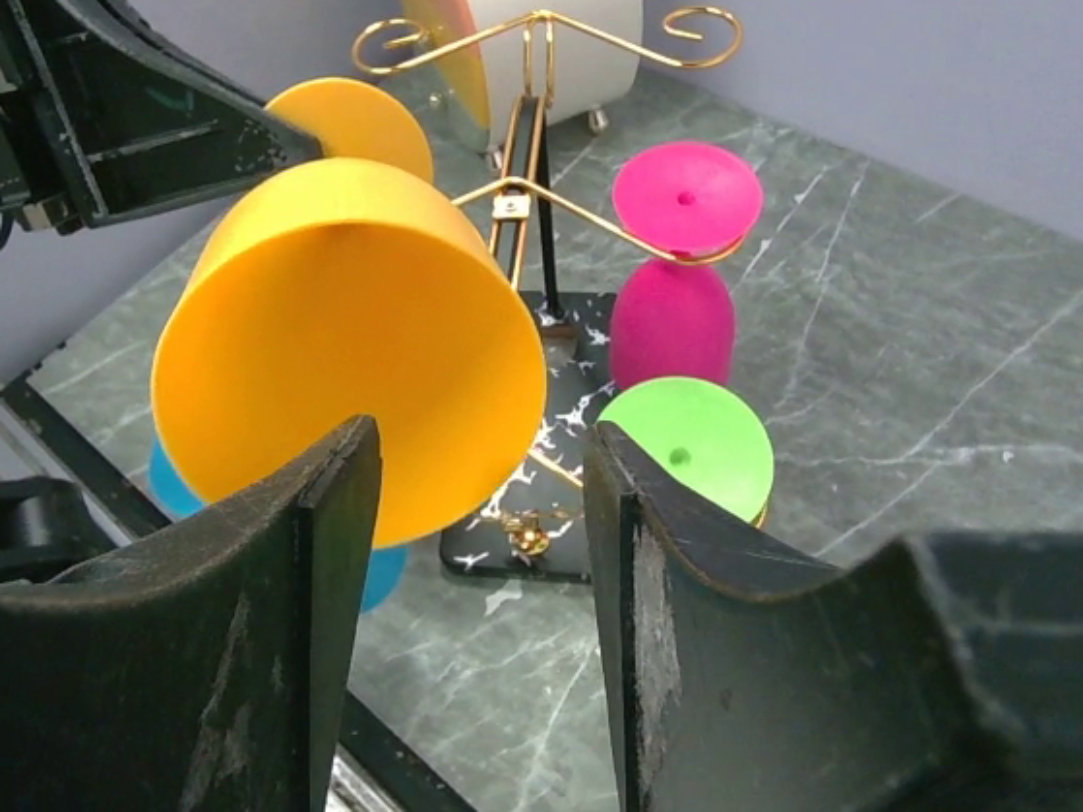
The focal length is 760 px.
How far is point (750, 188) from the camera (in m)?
0.391
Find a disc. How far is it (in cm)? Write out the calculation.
Pixel: (696, 429)
Opposite edges: (640, 386), (770, 487)
Apparent size = √((770 − 640)² + (487 − 386)²) = 165 px
Real size ≈ 6.8 cm
Distance = focal length × real size ÷ apparent size = 760 × 6.8 ÷ 165 = 31.3 cm
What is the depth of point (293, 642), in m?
0.092
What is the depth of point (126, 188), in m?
0.271
